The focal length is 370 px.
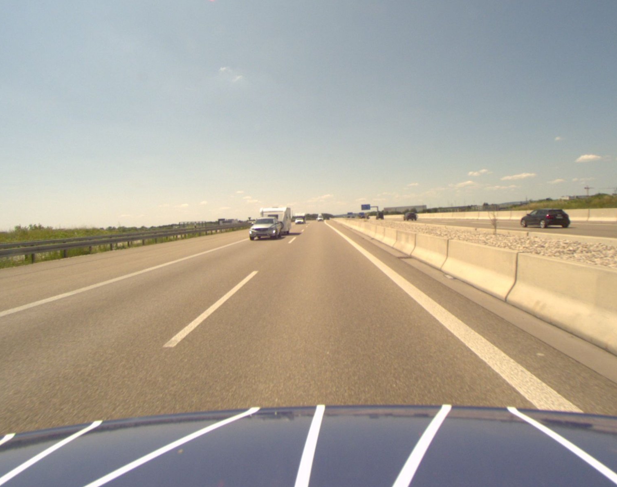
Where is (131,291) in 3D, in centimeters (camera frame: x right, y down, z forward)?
(-425, 114, 923)

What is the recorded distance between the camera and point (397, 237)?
1621 cm

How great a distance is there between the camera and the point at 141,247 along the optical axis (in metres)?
24.8

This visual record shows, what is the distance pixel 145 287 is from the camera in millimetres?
9742

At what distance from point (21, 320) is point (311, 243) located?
16.2 metres

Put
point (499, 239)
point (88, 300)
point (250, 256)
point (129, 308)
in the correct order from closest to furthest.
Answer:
1. point (129, 308)
2. point (88, 300)
3. point (499, 239)
4. point (250, 256)

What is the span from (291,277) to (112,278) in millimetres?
5510

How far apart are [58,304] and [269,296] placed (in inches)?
175

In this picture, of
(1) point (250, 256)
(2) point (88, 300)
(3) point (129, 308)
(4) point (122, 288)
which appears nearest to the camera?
(3) point (129, 308)

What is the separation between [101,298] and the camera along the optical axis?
8590 millimetres

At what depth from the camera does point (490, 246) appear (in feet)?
28.9

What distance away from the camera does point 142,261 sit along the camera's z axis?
1624cm

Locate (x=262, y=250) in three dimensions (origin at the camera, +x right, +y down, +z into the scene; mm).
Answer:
(-2317, 324, 18998)

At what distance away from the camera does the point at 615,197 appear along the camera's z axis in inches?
1363

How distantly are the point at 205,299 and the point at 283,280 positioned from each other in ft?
8.13

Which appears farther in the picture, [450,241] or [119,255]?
[119,255]

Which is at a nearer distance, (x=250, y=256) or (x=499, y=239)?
(x=499, y=239)

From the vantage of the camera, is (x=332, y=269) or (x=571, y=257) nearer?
(x=571, y=257)

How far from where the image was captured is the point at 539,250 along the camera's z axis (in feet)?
25.5

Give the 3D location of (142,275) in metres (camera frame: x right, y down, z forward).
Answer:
(-5.19, 0.96, 11.94)

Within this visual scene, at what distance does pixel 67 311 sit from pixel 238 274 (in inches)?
182

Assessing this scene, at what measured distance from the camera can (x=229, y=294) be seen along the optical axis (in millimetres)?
8447

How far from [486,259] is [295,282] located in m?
4.55
